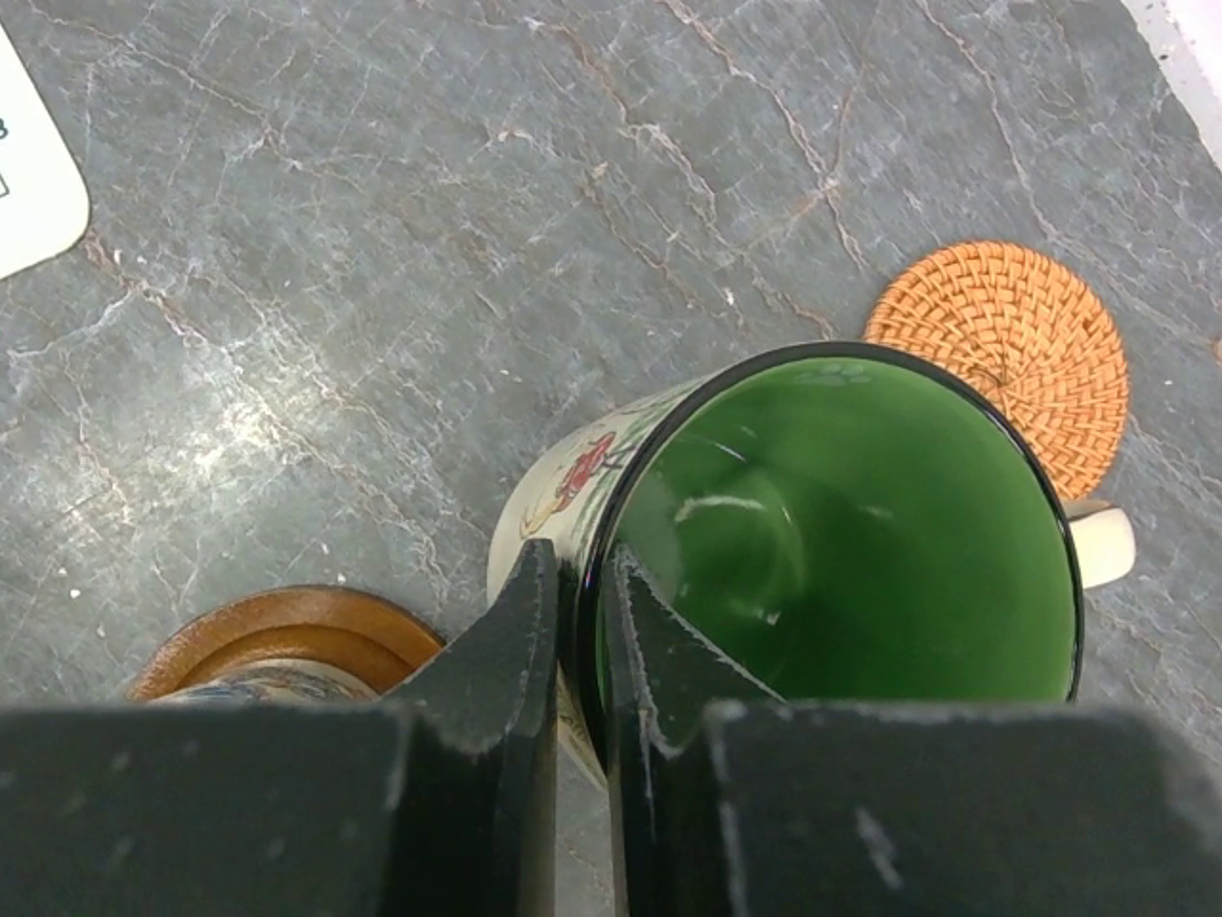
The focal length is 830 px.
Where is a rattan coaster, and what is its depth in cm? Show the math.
Location: (988, 310)
Endpoints: (917, 264), (1122, 429)
Size in the image = √((1122 - 917)² + (429 - 264)²) = 263 px
True size ≈ 9.3 cm
Distance = focal length × true size / size in the image = 830 × 9.3 / 263 = 29.3 cm
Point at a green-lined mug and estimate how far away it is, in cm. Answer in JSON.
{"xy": [820, 488], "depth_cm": 20.1}
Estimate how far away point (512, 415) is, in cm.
26.3
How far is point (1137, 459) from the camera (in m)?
0.291
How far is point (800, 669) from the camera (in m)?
0.209
